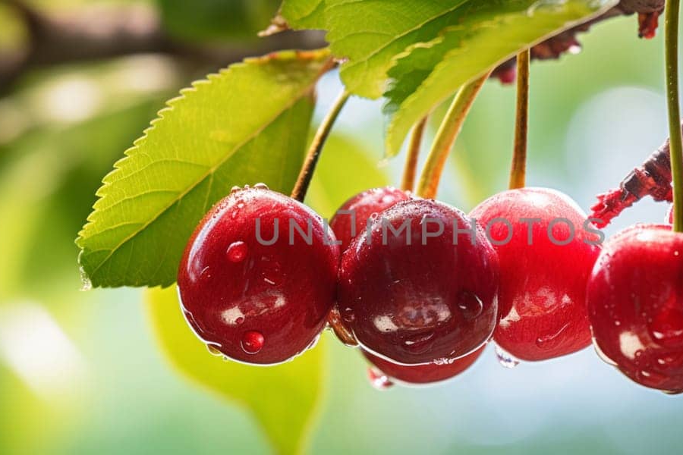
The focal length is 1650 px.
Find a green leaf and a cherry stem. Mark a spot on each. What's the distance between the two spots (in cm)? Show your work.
Green leaf: at (199, 165), depth ≈ 26.5 cm
Cherry stem: at (521, 123), depth ≈ 26.0 cm
Offset across the image ≈ 5.2 cm
Depth offset = 26.5 - 26.0 = 0.5 cm
Total distance = sqrt(offset across the image^2 + depth offset^2) = sqrt(5.2^2 + 0.5^2) = 5.2 cm
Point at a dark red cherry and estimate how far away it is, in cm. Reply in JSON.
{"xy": [259, 277], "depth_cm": 22.3}
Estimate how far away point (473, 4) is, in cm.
23.6
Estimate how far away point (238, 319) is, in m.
0.223
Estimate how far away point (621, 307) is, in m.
0.211
